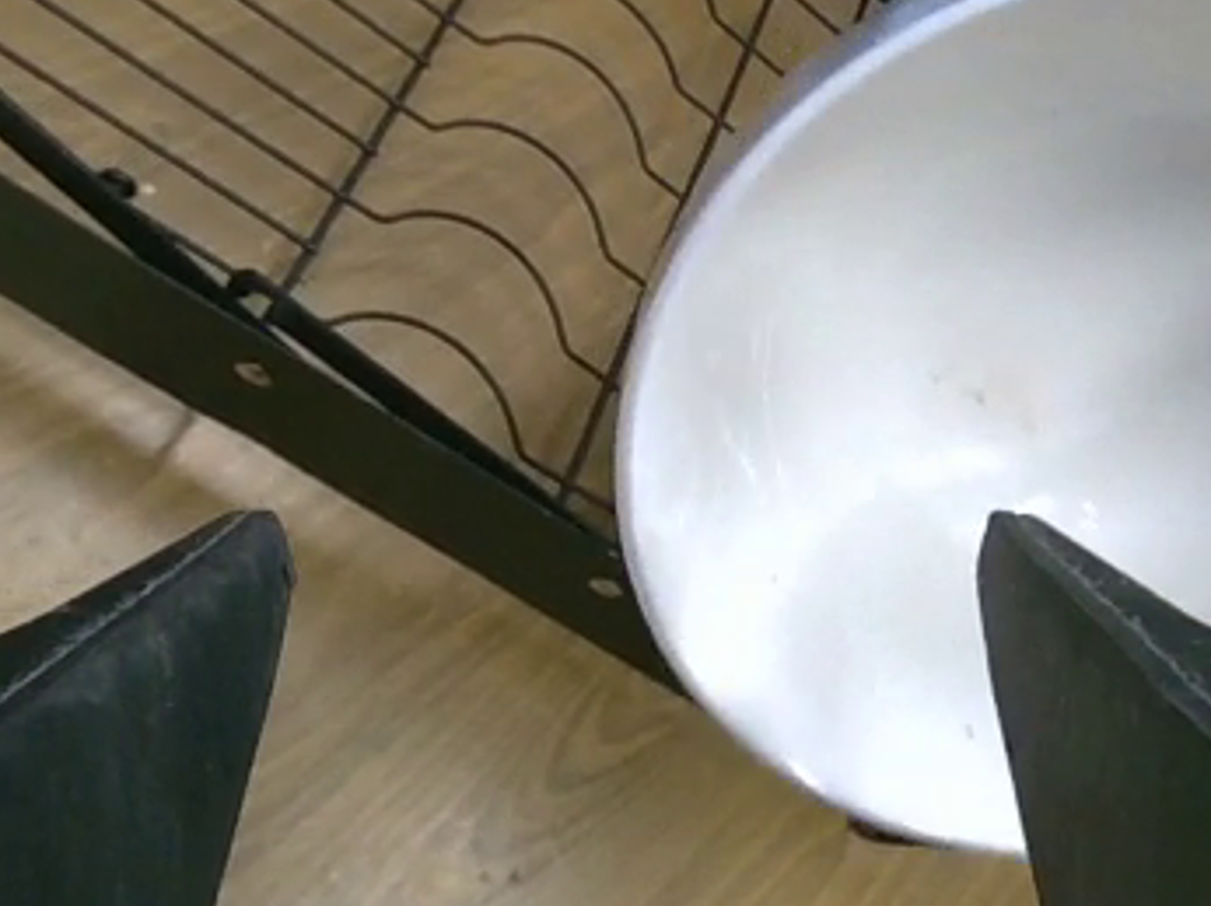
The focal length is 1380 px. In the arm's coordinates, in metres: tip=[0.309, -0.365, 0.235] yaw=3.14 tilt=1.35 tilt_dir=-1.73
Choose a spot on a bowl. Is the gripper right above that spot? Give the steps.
Bowl: pixel (1149, 246)
Where the gripper would land: (140, 782)
Offset right in the image ~ 0.065 m
Offset up in the image ~ 0.046 m
Image right, in the arm's axes = (cos(yaw), sin(yaw)) = (cos(3.14), sin(3.14)) = (-1.000, 0.002)
Image up, in the arm's axes = (-sin(yaw), cos(yaw)) = (-0.002, -1.000)
Move = offset right * image right + offset up * image up = 0.065 * (-1.000, 0.002) + 0.046 * (-0.002, -1.000) = (-0.065, -0.046) m
Goal = tip + move = (0.309, -0.365) + (-0.065, -0.046) = (0.244, -0.411) m
Length of the move = sqrt((-0.065)**2 + (-0.046)**2) = 0.080 m
Lined up (within 0.02 m)? 0.080 >= 0.02, so no
